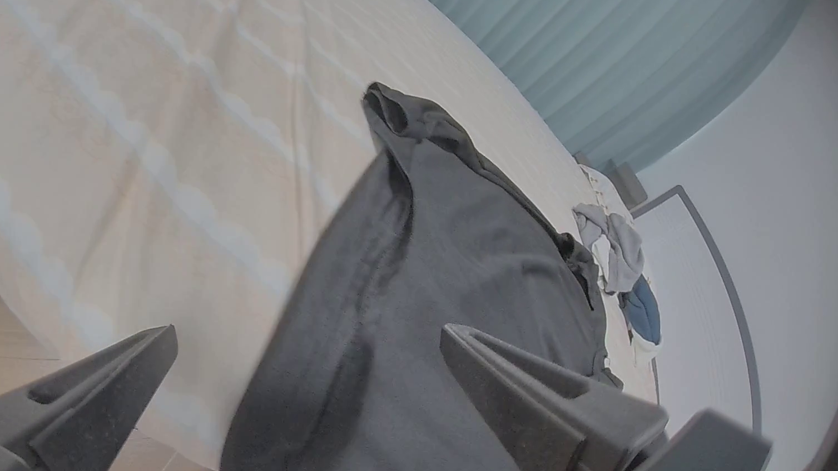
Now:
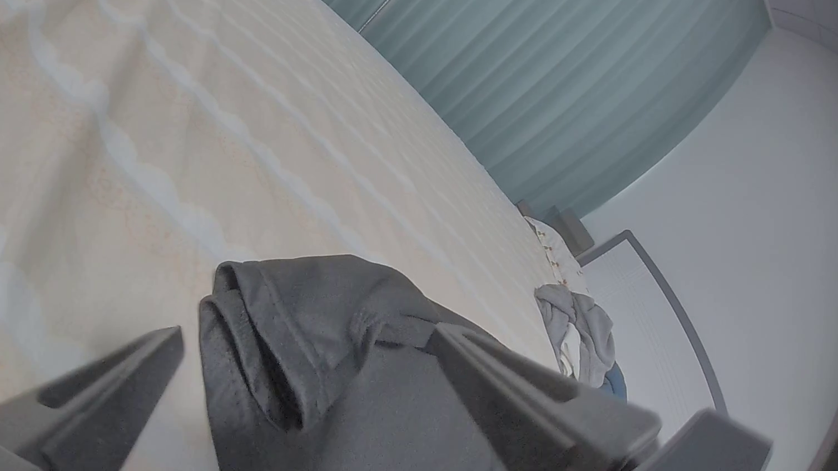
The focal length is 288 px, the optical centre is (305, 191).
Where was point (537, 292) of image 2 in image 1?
[575, 207]
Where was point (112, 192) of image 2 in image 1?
[323, 56]
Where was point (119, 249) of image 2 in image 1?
[332, 73]
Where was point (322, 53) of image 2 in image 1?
[392, 7]
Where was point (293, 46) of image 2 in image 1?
[373, 2]
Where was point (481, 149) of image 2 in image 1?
[537, 98]
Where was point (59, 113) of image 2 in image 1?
[290, 25]
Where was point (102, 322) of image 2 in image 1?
[333, 91]
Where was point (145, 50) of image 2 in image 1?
[306, 2]
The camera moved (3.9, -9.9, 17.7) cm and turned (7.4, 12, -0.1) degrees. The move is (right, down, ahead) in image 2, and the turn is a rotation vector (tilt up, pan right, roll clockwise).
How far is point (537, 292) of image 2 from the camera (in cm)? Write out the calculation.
In image 1: (575, 207)
Lens distortion: too large to triangulate
Depth ~ 50.0 cm
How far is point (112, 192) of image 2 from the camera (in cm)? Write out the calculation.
In image 1: (323, 56)
Lens distortion: too large to triangulate
Depth ~ 10.5 cm
